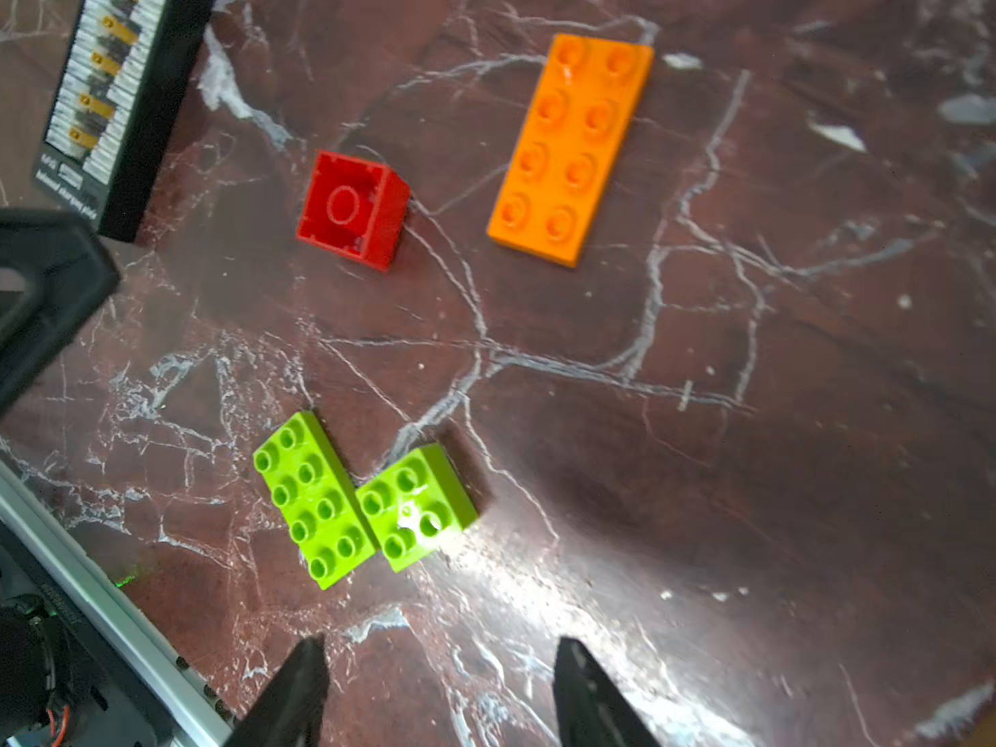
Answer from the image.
- Give me the side offset to the small green lego brick at (417, 504), measured from the fingertips. (Unit: metres) Reply in plain English.
- It comes to 0.008 meters left.
- how far ahead of the gripper tips is the small green lego brick at (417, 504) along its axis
(Unit: metres) Reply in plain English.
- Looks like 0.067 meters.
